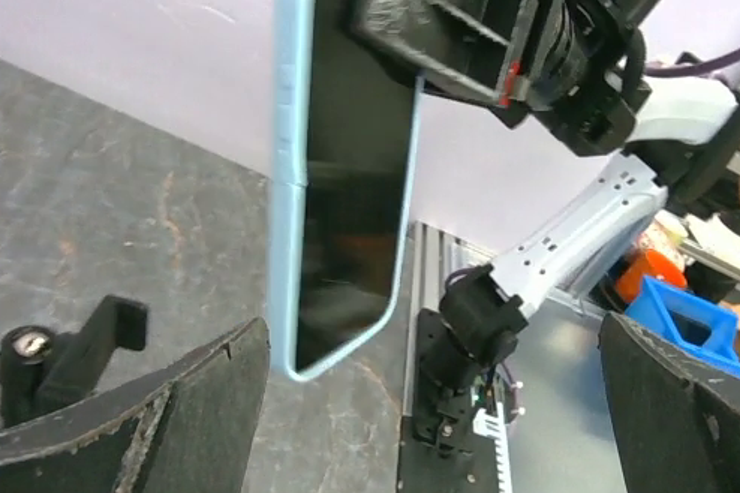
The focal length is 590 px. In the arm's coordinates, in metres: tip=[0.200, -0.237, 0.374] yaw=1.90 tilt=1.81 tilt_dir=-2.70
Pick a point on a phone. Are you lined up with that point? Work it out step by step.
Phone: pixel (345, 117)
Going straight down, the gripper lands: below the image
Error right in the image ≈ -0.038 m
Error up in the image ≈ 0.081 m
Image right, in the arm's axes = (cos(yaw), sin(yaw)) = (cos(1.90), sin(1.90)) = (-0.323, 0.946)
Image up, in the arm's axes = (-sin(yaw), cos(yaw)) = (-0.946, -0.323)
Move = error right × image right + error up × image up = -0.038 × (-0.323, 0.946) + 0.081 × (-0.946, -0.323) = (-0.064, -0.062) m
Goal = tip + move = (0.200, -0.237) + (-0.064, -0.062) = (0.136, -0.299) m
Distance to move = √((-0.064)² + (-0.062)²) = 0.089 m
Lined up (within 0.02 m)? 0.089 ≥ 0.02, so no
